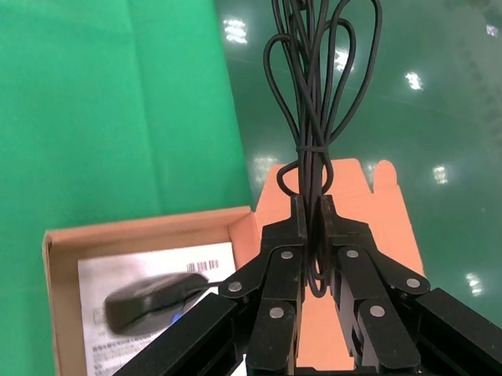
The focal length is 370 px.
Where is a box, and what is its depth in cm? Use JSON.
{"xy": [234, 225], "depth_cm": 36.5}
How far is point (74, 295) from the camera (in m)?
0.292
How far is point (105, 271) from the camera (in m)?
0.307
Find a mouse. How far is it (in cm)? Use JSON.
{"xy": [143, 305], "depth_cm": 28.6}
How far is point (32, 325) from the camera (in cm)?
28.1
